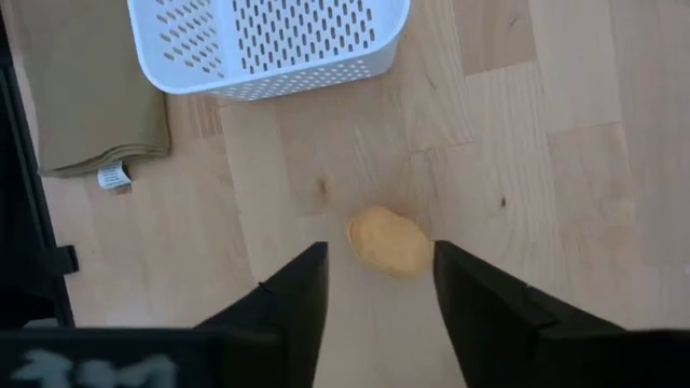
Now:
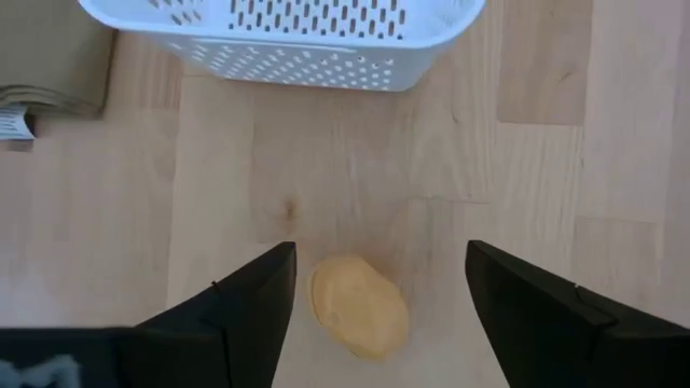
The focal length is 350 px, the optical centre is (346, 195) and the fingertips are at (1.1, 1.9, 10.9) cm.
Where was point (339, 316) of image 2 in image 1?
[375, 252]
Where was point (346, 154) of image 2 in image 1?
[353, 133]
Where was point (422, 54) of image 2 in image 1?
[379, 52]
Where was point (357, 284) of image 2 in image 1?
[384, 227]
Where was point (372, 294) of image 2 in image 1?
[396, 232]
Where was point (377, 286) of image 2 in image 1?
[399, 225]
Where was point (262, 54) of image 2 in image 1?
[273, 80]
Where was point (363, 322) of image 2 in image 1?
[394, 253]
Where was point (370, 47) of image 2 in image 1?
[341, 60]
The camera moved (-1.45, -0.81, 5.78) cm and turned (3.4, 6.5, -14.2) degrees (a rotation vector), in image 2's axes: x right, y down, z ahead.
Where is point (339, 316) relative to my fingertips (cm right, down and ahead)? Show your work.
Match in image 1: (375, 252)
Lens distortion: small
With the camera's turn undone = (375, 252) rotated by (-3.4, -6.5, 14.2) degrees = (318, 274)
Parallax in y = 274 - 316 = -42 px
Pixels from centre = 274 - 195 = 79 px
Depth = (focal length * move down - pixels from centre * move ahead) / parallax = (350 * (-0.81) - 79 * 5.78) / (-42) = (-283.5 - 456.62) / (-42) = -740.12 / (-42) = 17.6 cm
Right of the camera = (x - centre x) * depth / focal length = (339 - 346) * 17.6 / 350 = -0.4 cm
Down from the camera = (y - centre y) * depth / focal length = (316 - 195) * 17.6 / 350 = 6.1 cm
From the fingertips = (right, down, depth) - fingertips = (-0.4, 6.1, 17.6) - (1.1, 1.9, 10.9) = (-1.5, 4.2, 6.7) cm
Is that point where the fingertips would close? no
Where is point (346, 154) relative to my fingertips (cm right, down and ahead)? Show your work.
Match in image 1: (353, 133)
Lens distortion: small
With the camera's turn undone = (353, 133) rotated by (-3.4, -6.5, 14.2) degrees = (326, 153)
Parallax in x = 326 - 346 = -20 px
Pixels from centre = 326 - 346 = -20 px
Depth = (focal length * move right - pixels from centre * move ahead) / parallax = (350 * (-1.45) - (-20) * 5.78) / (-20) = (-507.5 - (-115.6)) / (-20) = -391.9 / (-20) = 19.6 cm
Right of the camera = (x - centre x) * depth / focal length = (346 - 346) * 19.6 / 350 = 0.0 cm
Down from the camera = (y - centre y) * depth / focal length = (154 - 195) * 19.6 / 350 = -2.3 cm
From the fingertips = (right, down, depth) - fingertips = (0.0, -2.3, 19.6) - (1.1, 1.9, 10.9) = (-1.1, -4.2, 8.7) cm
Is that point where the fingertips would close? no
